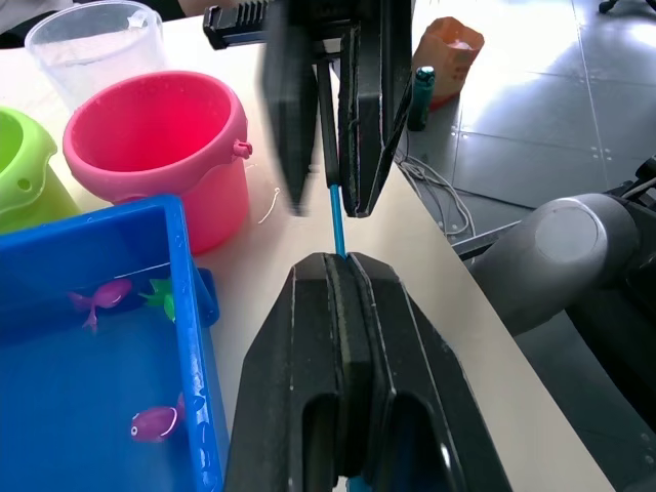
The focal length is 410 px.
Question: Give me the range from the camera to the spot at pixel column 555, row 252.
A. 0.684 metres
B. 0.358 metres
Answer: B

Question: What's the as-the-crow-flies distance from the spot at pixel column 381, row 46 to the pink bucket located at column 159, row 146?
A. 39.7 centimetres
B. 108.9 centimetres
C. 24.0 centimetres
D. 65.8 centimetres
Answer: C

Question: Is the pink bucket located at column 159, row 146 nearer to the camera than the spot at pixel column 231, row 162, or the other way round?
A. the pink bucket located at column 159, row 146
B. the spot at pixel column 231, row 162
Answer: B

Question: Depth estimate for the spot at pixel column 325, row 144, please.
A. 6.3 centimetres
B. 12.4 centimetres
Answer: B

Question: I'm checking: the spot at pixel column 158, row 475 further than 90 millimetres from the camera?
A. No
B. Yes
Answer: B

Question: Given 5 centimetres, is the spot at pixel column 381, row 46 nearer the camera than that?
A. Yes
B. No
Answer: B

